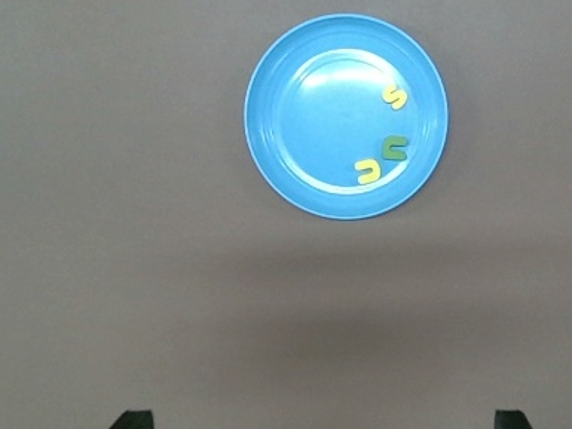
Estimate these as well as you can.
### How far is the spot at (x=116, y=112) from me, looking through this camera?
61.1 cm from the camera.

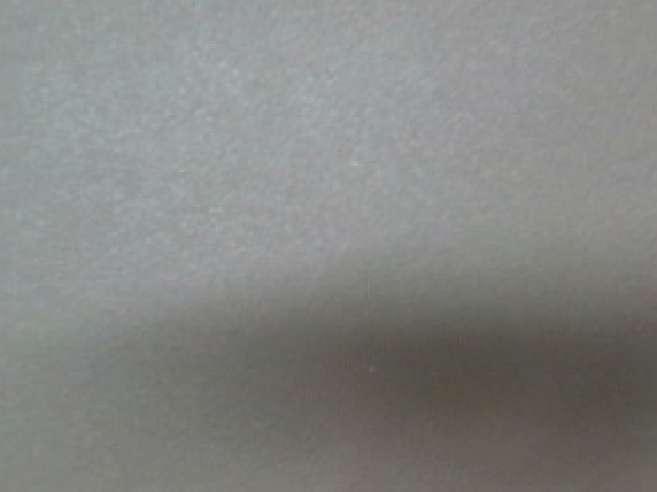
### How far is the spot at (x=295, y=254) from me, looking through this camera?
15.9 cm from the camera.

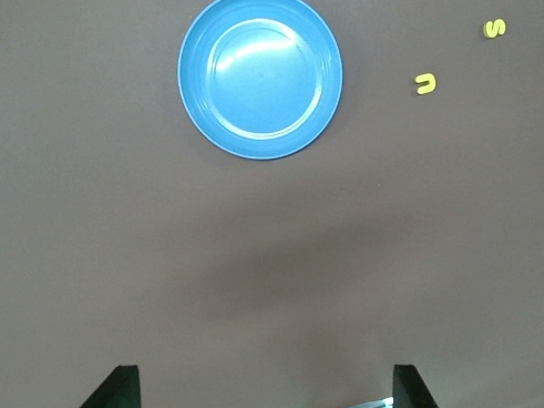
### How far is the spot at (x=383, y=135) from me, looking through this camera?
56.1 cm from the camera.

